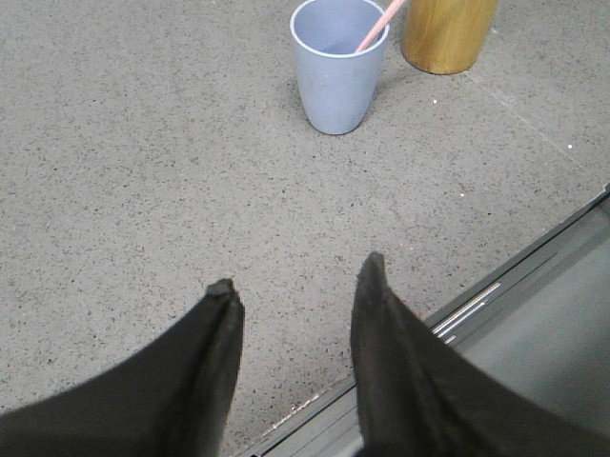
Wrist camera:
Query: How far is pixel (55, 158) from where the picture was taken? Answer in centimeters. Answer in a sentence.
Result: That's 44.2 cm.
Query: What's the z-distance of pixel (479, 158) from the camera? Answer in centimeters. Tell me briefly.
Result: 42.9 cm from the camera.
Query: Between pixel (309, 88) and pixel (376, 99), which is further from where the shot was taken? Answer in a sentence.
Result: Pixel (376, 99) is further.
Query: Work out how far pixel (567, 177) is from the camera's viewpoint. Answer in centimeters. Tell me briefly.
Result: Roughly 41.5 cm.
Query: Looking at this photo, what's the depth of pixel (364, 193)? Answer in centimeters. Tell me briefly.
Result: Somewhere near 41.1 cm.
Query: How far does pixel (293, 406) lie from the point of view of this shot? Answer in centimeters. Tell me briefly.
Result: Around 32.1 cm.
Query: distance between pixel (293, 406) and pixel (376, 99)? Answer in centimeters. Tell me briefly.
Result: approx 29.8 cm
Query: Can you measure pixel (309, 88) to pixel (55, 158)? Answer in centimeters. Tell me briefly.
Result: Best guess: 24.8 cm.
